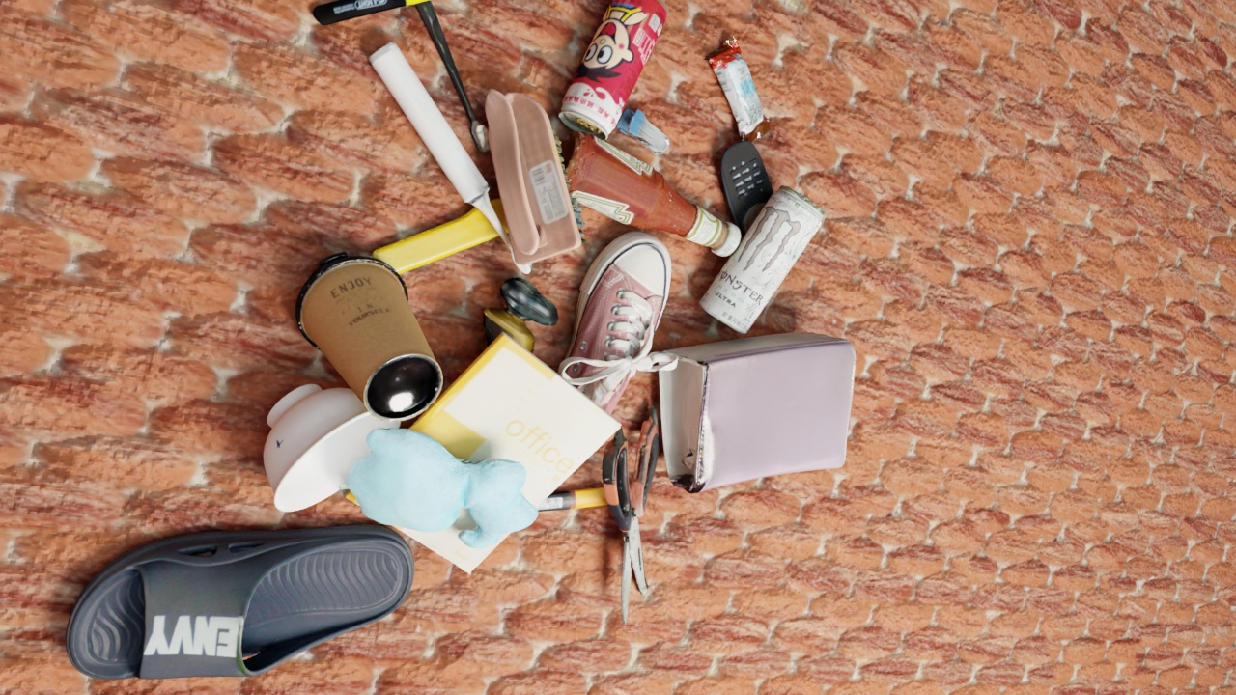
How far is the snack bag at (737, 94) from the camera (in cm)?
89.6
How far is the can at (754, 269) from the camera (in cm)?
89.6
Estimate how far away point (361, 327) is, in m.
0.651
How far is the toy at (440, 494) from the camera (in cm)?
75.1
